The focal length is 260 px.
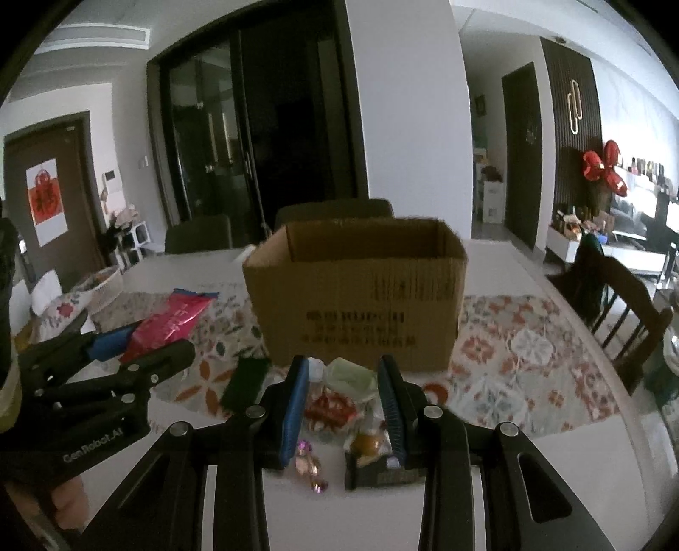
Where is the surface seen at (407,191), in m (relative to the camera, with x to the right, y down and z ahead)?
(0.346, -0.549, 1.323)

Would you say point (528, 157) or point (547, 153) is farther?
point (528, 157)

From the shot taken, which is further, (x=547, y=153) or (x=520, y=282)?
(x=547, y=153)

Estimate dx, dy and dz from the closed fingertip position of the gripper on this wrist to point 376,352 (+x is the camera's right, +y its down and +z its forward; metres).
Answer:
(0.035, 0.033, 0.162)

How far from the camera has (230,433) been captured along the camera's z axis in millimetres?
62

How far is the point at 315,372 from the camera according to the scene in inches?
5.11

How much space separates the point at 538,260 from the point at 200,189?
3.06m

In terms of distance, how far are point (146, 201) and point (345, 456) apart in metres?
2.30

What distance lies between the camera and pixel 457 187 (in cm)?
125.9

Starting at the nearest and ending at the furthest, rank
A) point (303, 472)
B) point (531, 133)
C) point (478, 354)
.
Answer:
point (303, 472) < point (478, 354) < point (531, 133)

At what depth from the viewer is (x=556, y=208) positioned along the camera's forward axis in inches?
69.19

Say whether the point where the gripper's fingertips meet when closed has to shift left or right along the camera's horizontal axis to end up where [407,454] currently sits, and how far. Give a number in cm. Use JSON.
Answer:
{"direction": "right", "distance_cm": 1.7}

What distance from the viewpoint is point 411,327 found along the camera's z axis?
264 millimetres

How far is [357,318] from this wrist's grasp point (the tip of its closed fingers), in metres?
0.14

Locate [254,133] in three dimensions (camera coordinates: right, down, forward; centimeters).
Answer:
(-57.4, -101.8, 138.3)

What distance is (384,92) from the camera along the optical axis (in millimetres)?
1052

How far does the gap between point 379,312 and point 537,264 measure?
250.6cm

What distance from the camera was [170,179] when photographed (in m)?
1.56

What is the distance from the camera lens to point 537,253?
2.15 metres

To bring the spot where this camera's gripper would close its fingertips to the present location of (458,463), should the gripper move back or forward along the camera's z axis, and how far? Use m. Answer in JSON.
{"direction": "back", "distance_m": 0.079}

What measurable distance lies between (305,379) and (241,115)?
5.868ft

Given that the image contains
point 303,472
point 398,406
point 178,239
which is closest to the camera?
point 398,406

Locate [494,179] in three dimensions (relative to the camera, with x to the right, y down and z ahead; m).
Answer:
(2.054, -1.548, 2.914)

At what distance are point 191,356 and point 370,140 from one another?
54.28 inches

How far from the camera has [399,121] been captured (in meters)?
1.13

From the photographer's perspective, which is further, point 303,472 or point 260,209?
point 260,209

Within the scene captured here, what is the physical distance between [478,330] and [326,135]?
146.8 cm
